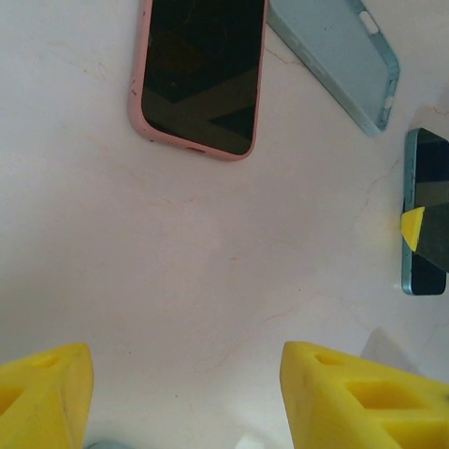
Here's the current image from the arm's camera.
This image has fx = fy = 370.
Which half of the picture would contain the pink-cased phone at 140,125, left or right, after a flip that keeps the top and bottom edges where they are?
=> right
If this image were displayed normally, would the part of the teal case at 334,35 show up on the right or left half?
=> right
